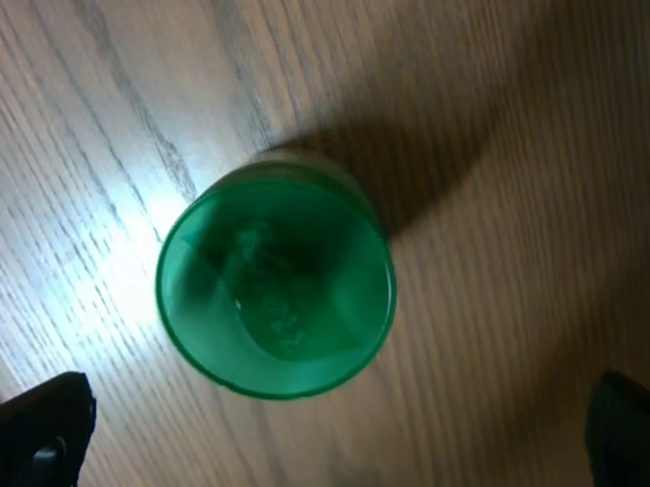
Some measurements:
<question>What's the grasp width for the green-lidded jar near (276,275)? I need it in metres. Answer in JSON.</question>
<answer>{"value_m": 0.065}</answer>
